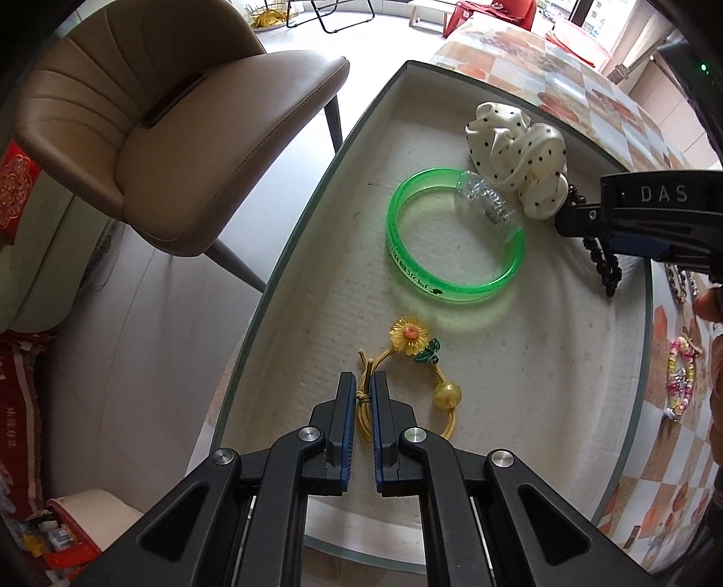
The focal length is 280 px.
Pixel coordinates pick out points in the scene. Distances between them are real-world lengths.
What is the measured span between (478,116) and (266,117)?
34.4cm

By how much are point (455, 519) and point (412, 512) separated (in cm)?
9.6

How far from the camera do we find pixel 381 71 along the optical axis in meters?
0.94

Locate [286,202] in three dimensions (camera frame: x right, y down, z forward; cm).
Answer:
(-24.0, -32.6, 79.3)

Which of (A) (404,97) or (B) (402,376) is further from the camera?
(A) (404,97)

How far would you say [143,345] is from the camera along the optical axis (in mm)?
716

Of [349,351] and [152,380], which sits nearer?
[349,351]

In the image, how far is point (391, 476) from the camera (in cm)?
6.4

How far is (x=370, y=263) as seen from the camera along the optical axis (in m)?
0.14

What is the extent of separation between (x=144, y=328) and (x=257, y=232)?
20.41 inches

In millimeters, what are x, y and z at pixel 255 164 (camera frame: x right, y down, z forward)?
(-155, -204, 335)

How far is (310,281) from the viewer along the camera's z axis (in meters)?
0.14

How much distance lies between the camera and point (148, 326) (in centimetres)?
72.7

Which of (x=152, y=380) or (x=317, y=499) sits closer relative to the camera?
(x=317, y=499)

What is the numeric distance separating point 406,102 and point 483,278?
145 mm

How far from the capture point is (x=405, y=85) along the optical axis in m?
0.16

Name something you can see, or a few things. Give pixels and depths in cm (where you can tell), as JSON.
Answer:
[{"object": "colourful bead bracelet", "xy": [680, 375]}, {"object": "brown chair", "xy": [158, 122], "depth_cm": 34.5}, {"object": "sunflower hair tie", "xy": [414, 343]}, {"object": "green bangle", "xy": [452, 239]}, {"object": "shallow grey tray", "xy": [289, 253], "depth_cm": 13.4}]

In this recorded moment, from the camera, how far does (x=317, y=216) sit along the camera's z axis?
0.467ft
